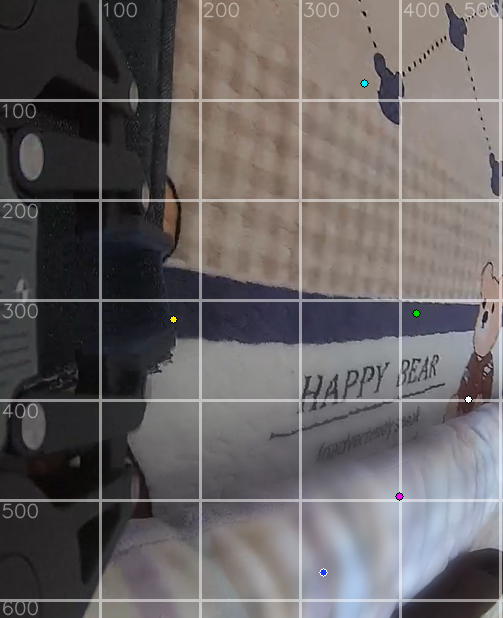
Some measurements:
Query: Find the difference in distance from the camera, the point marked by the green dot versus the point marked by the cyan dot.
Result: 3.7 inches.
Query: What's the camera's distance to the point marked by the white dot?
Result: 21.8 inches.
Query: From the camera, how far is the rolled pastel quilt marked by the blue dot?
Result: 7.2 inches.
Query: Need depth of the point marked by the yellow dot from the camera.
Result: 8.5 inches.
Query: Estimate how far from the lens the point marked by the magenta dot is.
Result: 9.6 inches.
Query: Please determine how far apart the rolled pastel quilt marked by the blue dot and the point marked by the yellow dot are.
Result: 5.5 inches.
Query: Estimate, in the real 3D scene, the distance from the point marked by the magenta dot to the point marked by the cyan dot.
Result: 11.5 inches.
